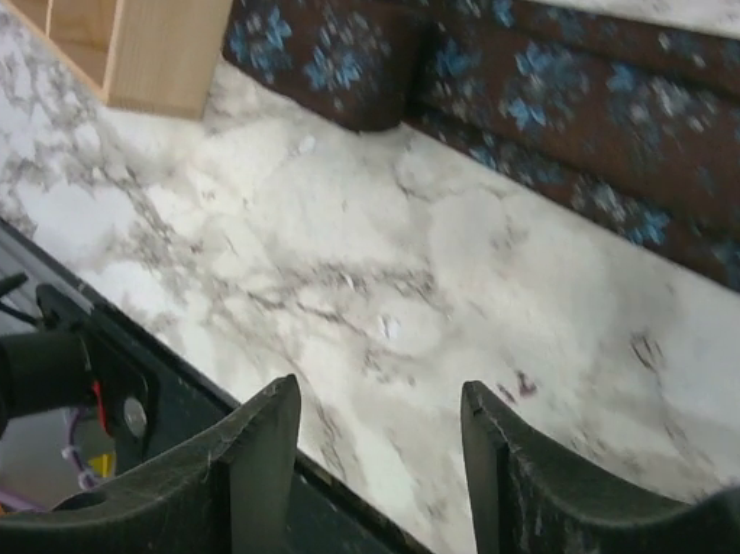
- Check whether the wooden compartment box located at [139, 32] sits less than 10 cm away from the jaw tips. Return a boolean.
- False
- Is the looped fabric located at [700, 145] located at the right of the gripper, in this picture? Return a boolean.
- True
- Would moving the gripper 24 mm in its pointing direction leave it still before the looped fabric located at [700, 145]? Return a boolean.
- True
